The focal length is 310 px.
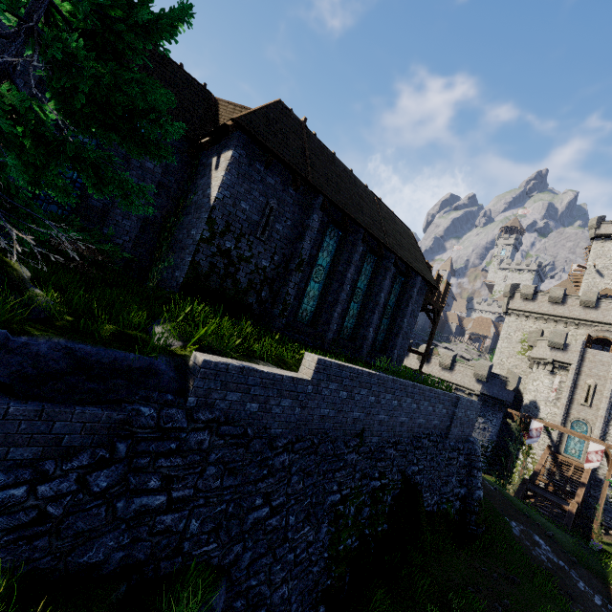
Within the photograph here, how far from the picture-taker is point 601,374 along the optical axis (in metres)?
31.1

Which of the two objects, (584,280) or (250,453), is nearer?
(250,453)

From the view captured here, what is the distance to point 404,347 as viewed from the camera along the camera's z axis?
1958 cm

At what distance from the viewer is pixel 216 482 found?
20.3ft

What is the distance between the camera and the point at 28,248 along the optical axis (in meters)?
6.04

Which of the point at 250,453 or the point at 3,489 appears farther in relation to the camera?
the point at 250,453

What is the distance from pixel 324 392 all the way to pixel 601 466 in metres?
37.2

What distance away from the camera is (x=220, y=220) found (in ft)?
33.8

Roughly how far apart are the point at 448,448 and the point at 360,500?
22.8 ft

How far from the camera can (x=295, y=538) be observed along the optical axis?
7703 millimetres

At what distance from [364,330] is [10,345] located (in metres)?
14.0

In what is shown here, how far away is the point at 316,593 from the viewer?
8188mm

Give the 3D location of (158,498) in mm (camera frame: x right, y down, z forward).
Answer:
(-2561, 3340, 5305)

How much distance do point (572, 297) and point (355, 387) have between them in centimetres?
4161

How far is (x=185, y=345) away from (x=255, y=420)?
231 cm

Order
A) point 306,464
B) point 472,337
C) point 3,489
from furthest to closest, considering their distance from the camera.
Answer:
point 472,337 → point 306,464 → point 3,489

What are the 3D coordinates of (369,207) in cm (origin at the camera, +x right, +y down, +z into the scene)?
(331, -510, 1594)

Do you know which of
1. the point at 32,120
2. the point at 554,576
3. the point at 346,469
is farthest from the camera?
the point at 554,576

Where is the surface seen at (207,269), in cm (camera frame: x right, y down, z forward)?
(-332, -124, 1027)

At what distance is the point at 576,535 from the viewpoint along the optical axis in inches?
854

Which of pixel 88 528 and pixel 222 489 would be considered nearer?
pixel 88 528

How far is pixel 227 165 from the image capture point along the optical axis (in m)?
10.2

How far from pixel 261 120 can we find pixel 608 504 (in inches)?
1672
